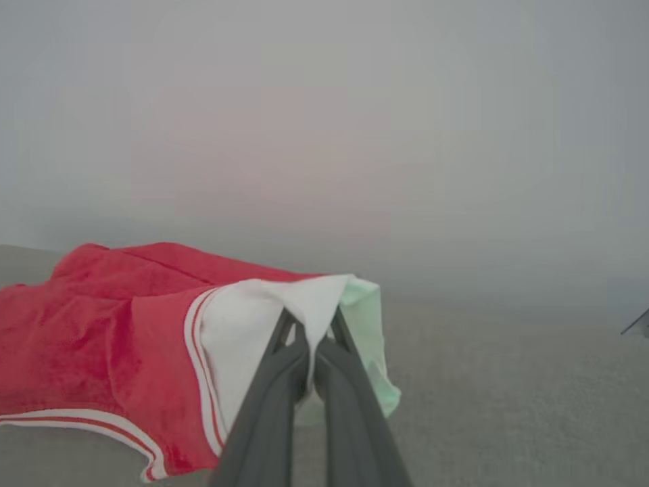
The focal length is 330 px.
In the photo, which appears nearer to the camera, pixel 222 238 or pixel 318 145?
pixel 318 145

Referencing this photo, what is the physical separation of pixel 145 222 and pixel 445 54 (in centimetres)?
41.3

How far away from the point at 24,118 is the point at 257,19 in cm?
30.5

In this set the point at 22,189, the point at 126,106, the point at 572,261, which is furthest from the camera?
the point at 22,189

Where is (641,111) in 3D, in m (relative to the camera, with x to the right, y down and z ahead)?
(0.250, -0.104, 0.268)

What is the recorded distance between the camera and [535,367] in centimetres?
27.2

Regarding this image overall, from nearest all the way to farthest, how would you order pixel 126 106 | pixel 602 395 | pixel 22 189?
pixel 602 395 < pixel 126 106 < pixel 22 189

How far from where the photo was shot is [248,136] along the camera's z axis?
334mm

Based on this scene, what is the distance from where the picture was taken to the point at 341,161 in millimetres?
342

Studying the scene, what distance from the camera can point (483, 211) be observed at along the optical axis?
0.36 metres

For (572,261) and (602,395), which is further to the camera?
(572,261)

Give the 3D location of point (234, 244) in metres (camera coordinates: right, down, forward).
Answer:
(-0.126, 0.002, 0.462)

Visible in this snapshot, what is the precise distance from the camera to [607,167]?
1.007 ft

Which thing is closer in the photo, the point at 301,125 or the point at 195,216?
the point at 301,125

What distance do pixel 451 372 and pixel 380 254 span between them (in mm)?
188

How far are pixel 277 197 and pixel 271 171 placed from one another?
3.8cm

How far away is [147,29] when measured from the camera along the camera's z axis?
26.7 cm

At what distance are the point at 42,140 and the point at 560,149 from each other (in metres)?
0.55

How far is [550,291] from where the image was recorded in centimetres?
43.8

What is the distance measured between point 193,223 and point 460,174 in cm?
33.0

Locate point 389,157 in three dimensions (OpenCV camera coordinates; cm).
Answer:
(6.3, -8.4, 33.1)

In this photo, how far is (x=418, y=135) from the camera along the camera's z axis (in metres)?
0.31

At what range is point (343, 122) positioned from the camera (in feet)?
1.02
